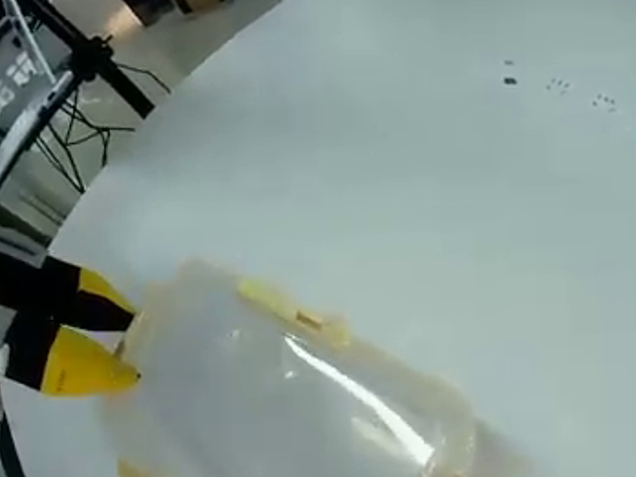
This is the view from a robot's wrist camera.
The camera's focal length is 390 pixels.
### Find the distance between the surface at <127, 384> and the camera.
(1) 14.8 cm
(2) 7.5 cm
(1) 14.8 cm

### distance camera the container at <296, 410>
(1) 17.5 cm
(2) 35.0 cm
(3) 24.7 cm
(1) 17.5 cm

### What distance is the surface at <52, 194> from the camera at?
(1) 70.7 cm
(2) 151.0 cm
(2) 151.0 cm

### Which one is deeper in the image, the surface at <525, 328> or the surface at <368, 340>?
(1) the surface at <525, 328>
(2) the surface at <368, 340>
(2) the surface at <368, 340>

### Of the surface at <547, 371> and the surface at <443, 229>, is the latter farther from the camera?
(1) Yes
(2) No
(1) Yes

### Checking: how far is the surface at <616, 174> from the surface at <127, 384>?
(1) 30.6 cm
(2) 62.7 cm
(1) 30.6 cm

